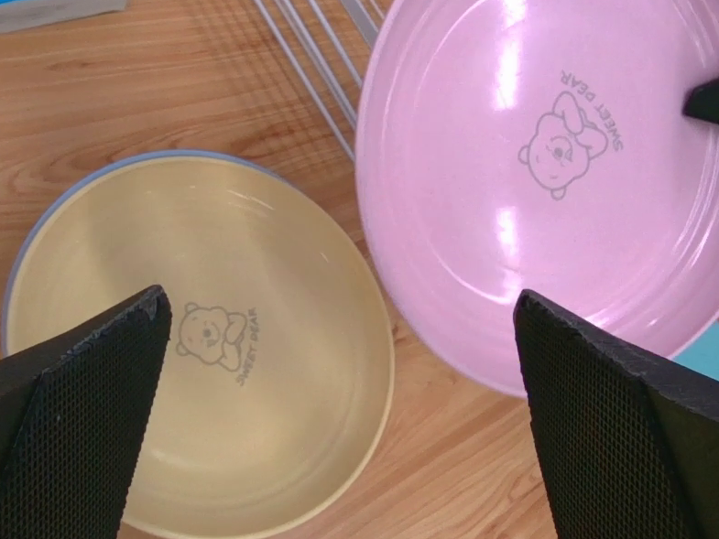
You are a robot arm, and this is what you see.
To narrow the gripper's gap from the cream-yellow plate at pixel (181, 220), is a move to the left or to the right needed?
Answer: Left.
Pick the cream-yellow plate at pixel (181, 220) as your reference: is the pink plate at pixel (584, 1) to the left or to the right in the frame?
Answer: Right.
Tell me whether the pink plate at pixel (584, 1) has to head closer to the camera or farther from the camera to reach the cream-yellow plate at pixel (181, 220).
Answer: Farther.
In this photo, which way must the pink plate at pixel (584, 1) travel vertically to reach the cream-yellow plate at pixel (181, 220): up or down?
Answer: Down.
